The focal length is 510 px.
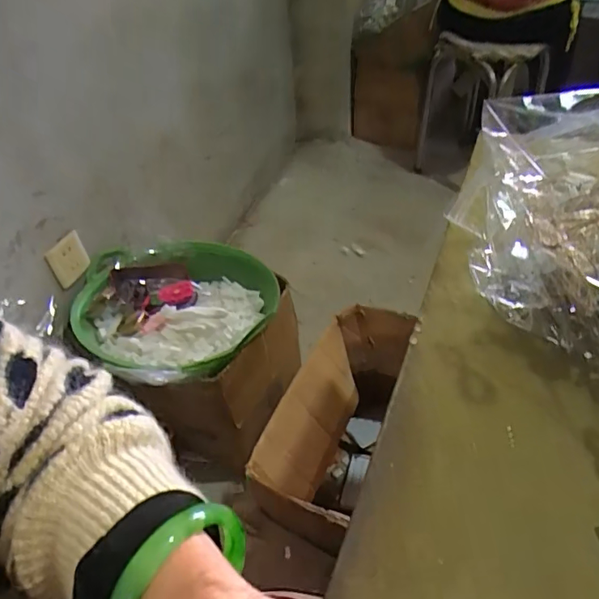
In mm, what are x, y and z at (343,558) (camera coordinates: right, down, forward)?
(23, 136, 265)

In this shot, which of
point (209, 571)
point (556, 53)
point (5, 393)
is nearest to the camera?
point (209, 571)

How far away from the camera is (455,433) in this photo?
0.317 meters

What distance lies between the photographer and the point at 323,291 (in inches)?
64.83

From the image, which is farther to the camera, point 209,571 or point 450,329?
point 450,329

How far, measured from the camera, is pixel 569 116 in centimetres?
37.1

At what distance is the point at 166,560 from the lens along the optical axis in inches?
8.01

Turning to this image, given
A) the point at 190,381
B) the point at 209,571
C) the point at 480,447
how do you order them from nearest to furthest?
1. the point at 209,571
2. the point at 480,447
3. the point at 190,381

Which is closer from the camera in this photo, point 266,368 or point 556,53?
point 266,368

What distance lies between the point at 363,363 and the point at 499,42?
3.690 ft

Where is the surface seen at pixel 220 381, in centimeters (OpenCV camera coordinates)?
(-13.5, 14.0, 86.4)

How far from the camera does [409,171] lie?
6.636ft

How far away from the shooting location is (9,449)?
25.9cm

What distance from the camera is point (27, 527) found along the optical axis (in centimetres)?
24.0

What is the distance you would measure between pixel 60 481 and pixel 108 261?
0.886m

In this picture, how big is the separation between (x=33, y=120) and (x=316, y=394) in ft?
2.469

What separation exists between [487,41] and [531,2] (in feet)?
0.503

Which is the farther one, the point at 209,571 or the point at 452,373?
the point at 452,373

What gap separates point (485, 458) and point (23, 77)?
103.8 cm

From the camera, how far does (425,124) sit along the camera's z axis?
1.922m

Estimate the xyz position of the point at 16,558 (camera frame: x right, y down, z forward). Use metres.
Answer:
(-0.134, 0.123, 0.240)

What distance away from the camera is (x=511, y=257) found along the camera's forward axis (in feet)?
1.339

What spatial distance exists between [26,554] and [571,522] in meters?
0.278
